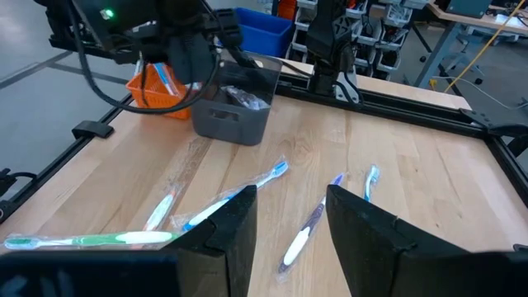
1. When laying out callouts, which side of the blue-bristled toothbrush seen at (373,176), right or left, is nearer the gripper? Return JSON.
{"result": "left"}
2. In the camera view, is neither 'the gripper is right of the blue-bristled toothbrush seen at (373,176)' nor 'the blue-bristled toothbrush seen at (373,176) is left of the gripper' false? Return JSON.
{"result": "no"}
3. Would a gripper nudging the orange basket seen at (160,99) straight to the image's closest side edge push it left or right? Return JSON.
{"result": "left"}
